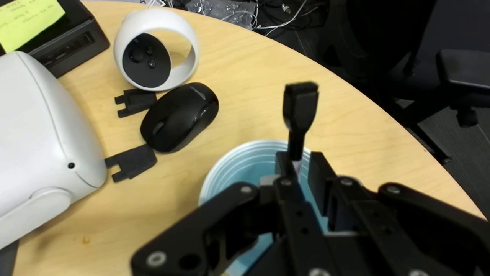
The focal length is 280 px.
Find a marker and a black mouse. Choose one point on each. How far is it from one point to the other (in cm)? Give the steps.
Marker: at (300, 107), depth ≈ 14.9 cm
Black mouse: at (178, 115), depth ≈ 30.4 cm
Gap in the image plane ≈ 10.2 cm
Depth gap = 30.4 - 14.9 = 15.5 cm
Total distance = √(gap in the image plane² + depth gap²) = √(10.2² + 15.5²) = 18.6 cm
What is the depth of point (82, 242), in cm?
27.8
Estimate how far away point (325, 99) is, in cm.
35.0
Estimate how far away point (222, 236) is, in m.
0.102
